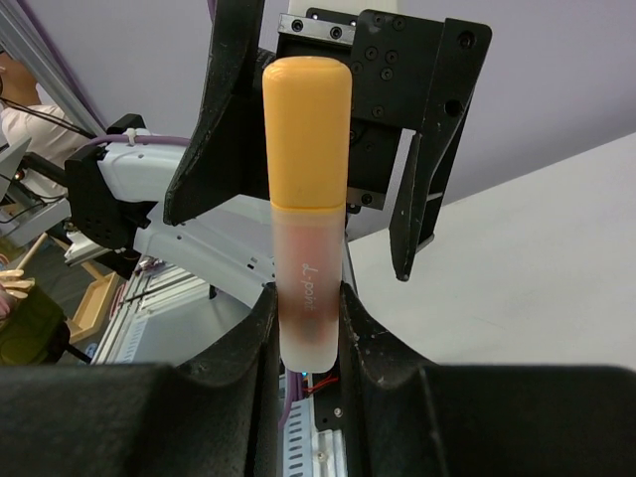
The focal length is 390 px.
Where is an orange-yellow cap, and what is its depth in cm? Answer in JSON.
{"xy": [305, 88], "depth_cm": 9.6}
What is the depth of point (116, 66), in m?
0.600
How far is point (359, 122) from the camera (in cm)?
20.0
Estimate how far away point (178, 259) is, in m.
0.441
